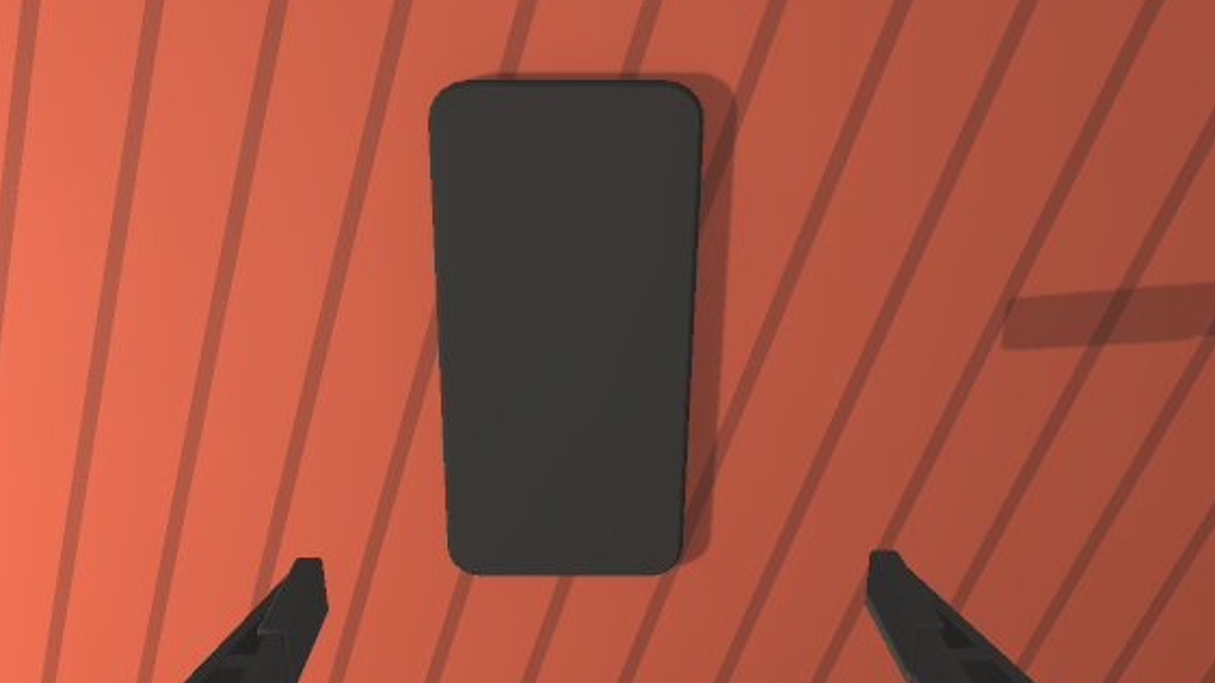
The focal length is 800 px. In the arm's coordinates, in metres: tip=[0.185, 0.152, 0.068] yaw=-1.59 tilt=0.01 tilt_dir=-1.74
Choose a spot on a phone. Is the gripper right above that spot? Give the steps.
Phone: pixel (565, 320)
Going straight down, the gripper lands at: (581, 371)
Offset right in the image ≈ -0.005 m
Offset up in the image ≈ 0.017 m
Image right, in the arm's axes = (cos(yaw), sin(yaw)) = (cos(-1.59), sin(-1.59)) = (-0.019, -1.000)
Image up, in the arm's axes = (-sin(yaw), cos(yaw)) = (1.000, -0.019)
Move = offset right * image right + offset up * image up = -0.005 * (-0.019, -1.000) + 0.017 * (1.000, -0.019) = (0.017, 0.005) m
Target = tip + move = (0.185, 0.152) + (0.017, 0.005) = (0.202, 0.157) m
Distance to move = sqrt(0.017^2 + 0.005^2) = 0.018 m
Lined up (within 0.02 m)? 0.018 < 0.02, so yes
